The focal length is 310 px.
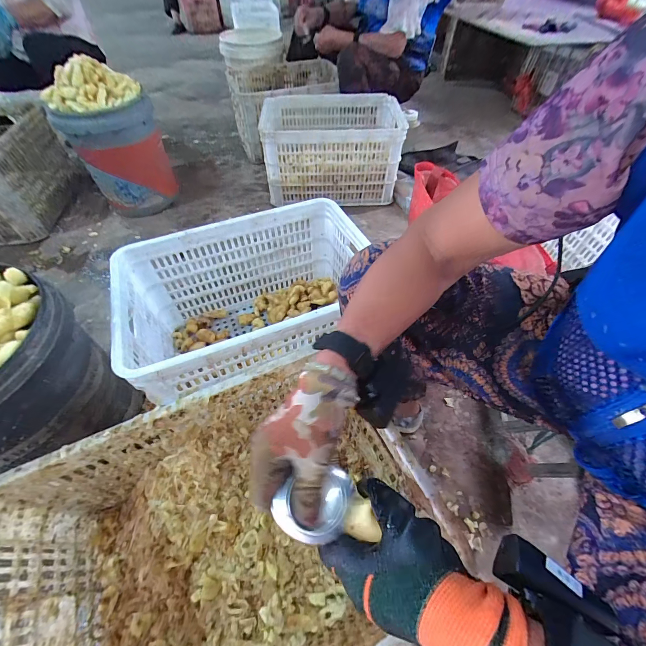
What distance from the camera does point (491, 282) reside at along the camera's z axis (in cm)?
39.4

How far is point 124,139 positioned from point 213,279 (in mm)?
610

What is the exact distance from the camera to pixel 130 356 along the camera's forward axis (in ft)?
1.776

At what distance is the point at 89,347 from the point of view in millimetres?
556

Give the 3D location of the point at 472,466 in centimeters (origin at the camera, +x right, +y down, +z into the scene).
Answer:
(31.7, 30.3, 65.2)

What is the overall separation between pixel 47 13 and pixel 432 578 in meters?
1.796

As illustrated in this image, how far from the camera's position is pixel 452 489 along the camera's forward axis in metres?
0.630

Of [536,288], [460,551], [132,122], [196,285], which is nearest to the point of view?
[460,551]

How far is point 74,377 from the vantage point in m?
0.508

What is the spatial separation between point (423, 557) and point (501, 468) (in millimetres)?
545

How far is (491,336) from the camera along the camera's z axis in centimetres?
40.2

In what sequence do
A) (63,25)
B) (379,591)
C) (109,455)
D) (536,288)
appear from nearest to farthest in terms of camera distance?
(379,591)
(536,288)
(109,455)
(63,25)

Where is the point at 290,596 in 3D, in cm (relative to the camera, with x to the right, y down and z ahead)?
(-5.2, 44.1, 49.7)

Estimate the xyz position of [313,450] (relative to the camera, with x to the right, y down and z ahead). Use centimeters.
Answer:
(-0.7, 10.2, 24.6)

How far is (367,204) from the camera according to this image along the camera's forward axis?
1239mm

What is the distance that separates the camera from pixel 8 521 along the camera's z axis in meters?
0.409

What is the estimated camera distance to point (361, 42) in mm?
1311

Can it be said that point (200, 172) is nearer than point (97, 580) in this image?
No

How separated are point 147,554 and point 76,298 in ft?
2.604

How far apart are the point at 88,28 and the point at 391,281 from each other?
1.695 meters

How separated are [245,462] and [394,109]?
1.369 meters

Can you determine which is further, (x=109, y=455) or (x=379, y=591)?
(x=109, y=455)
